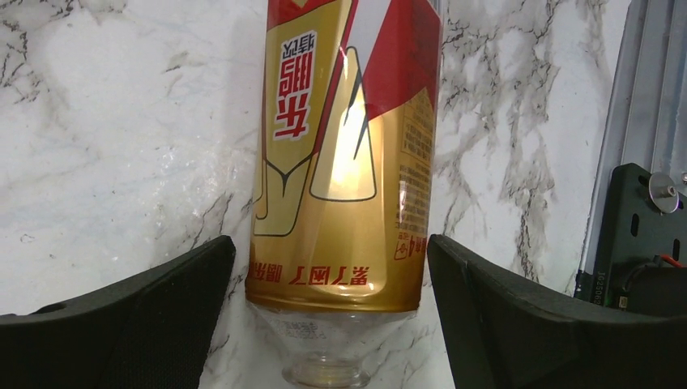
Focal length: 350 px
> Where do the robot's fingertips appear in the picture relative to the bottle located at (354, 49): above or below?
below
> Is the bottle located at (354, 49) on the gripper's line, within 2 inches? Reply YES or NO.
NO
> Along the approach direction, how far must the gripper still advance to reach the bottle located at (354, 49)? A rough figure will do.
3 centimetres
